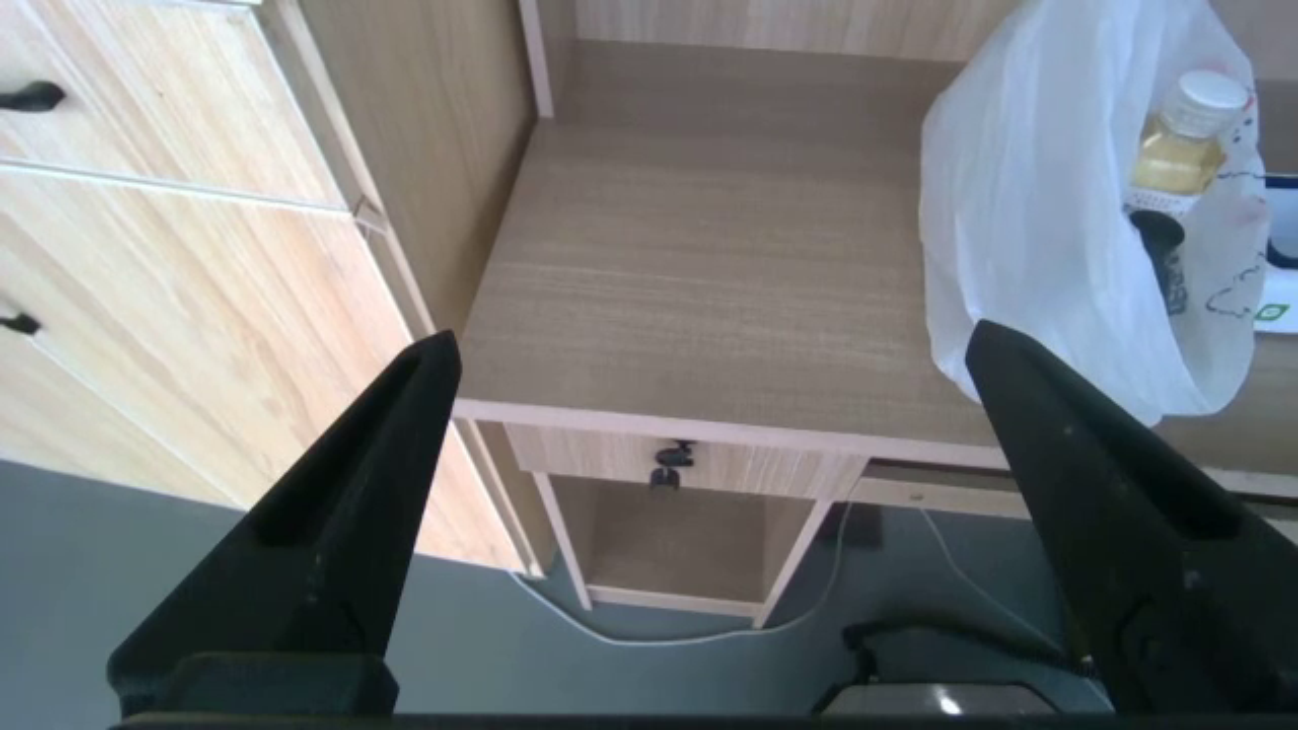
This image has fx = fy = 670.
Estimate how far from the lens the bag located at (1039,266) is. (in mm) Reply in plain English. The distance between the lens and the bag located at (1039,266) is 386 mm.
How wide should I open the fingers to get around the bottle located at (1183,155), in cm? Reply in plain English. To grasp the bottle located at (1183,155), the gripper must open about 4.7 cm.
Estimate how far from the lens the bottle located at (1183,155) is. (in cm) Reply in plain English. Relative to the camera, the bottle located at (1183,155) sits at a depth of 39.5 cm.
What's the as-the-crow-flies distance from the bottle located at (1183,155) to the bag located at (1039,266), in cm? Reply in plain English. The distance separating the bottle located at (1183,155) and the bag located at (1039,266) is roughly 11.5 cm.
